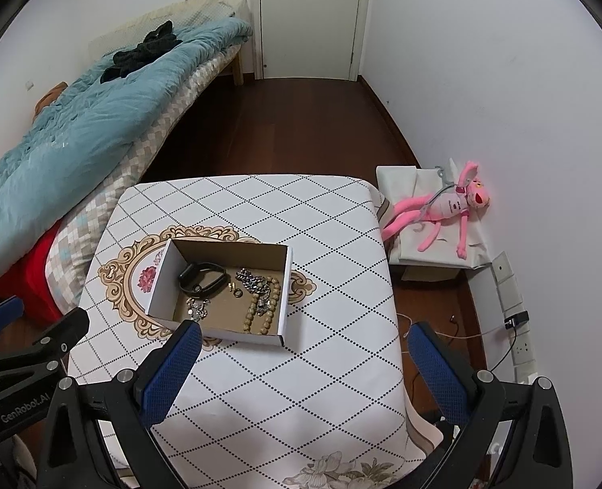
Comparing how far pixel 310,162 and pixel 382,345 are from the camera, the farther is pixel 310,162.
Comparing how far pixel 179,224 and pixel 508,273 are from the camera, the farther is pixel 508,273.
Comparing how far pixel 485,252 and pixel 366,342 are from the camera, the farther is pixel 485,252.
